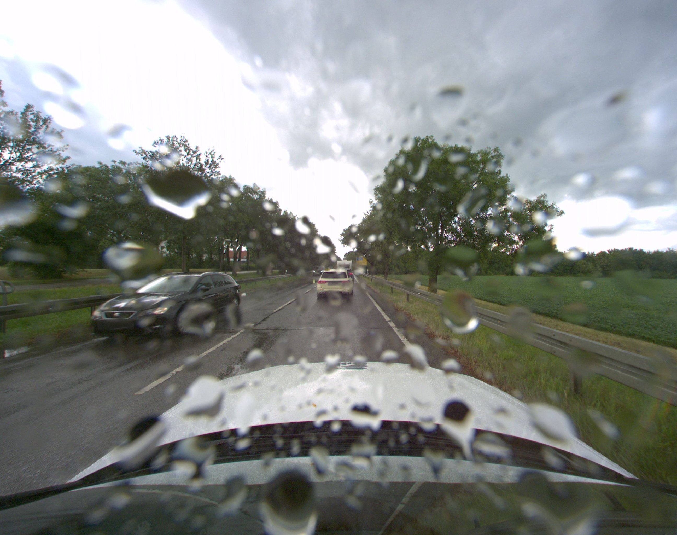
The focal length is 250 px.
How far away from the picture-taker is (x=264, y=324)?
6.86 meters

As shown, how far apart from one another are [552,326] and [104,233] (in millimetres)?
40221

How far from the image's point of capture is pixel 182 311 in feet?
20.3

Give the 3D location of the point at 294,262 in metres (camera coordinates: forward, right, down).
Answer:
(45.63, -8.84, -0.59)

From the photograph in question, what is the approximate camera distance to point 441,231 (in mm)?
15852

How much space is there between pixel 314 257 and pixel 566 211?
64.3 m

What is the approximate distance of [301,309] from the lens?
9.34 m

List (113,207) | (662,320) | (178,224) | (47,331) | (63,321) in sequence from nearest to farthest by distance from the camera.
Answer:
(47,331) → (63,321) → (662,320) → (178,224) → (113,207)

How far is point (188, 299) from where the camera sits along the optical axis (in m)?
6.43

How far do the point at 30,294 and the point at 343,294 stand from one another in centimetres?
1600

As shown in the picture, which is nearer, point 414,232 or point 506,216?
point 506,216

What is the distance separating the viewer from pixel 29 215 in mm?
18374

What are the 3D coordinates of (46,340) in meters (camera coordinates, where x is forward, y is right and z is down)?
(5.61, -6.56, 1.62)

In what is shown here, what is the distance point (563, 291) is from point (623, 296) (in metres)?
4.69

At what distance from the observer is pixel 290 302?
11419 millimetres

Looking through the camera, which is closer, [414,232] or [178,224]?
[414,232]

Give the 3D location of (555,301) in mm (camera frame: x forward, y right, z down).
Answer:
(19192, 16094, 2654)

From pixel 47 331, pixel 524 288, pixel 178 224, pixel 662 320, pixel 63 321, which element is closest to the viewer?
pixel 47 331

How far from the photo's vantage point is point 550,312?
14.7 m

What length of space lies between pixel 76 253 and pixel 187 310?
27806 millimetres

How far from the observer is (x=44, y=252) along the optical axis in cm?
2135

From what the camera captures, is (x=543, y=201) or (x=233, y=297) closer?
(x=233, y=297)

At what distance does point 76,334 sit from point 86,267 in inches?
1025
